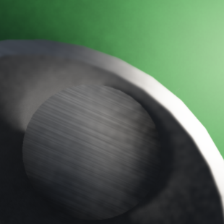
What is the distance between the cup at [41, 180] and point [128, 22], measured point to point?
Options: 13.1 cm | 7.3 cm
7.3 cm
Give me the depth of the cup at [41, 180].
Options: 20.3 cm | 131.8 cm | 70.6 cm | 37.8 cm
20.3 cm
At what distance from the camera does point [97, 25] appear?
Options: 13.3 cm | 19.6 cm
19.6 cm
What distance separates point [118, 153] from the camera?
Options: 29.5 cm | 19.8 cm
19.8 cm
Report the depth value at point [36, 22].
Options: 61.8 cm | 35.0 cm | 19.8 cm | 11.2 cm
19.8 cm
